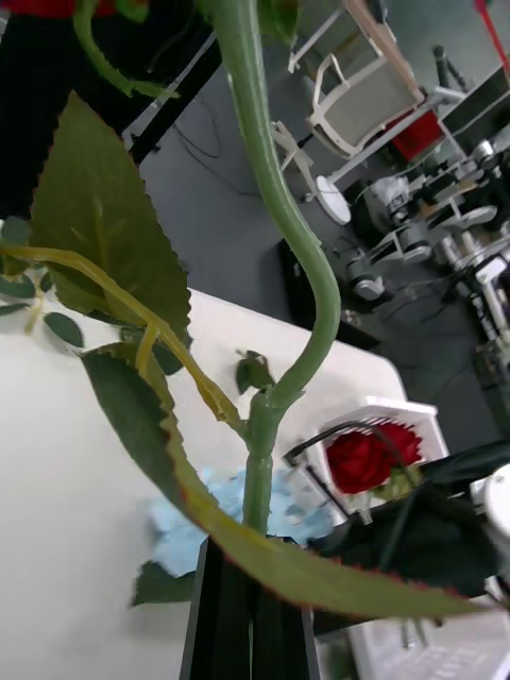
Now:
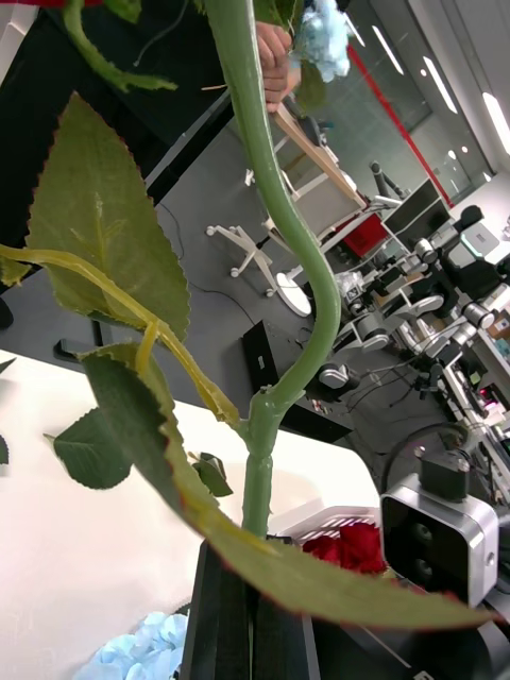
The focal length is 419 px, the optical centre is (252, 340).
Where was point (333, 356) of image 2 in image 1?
[370, 266]
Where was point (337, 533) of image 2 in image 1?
[369, 430]
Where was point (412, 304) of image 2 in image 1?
[462, 215]
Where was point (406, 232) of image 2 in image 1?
[465, 132]
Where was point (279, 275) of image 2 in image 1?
[320, 179]
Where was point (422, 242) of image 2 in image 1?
[482, 145]
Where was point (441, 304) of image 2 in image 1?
[493, 216]
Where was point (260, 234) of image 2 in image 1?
[303, 130]
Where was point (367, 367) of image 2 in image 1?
[404, 280]
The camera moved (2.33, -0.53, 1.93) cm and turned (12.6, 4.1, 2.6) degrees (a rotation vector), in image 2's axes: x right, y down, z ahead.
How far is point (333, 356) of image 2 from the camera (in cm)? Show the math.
Same point in image 1: (370, 266)
Lens distortion: small
With the camera's turn undone = (370, 266) rotated by (-12.6, -4.1, -2.6) degrees = (335, 355)
Parallax in x = 335 − 333 = 2 px, too small to triangulate
Estimated depth ≈ 246.4 cm
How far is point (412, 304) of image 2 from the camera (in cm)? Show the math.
Same point in image 1: (462, 215)
Lens distortion: small
With the camera's turn undone = (462, 215) rotated by (-12.6, -4.1, -2.6) degrees = (415, 305)
Parallax in x = 415 − 412 = 3 px, too small to triangulate
Estimated depth ≈ 221.9 cm
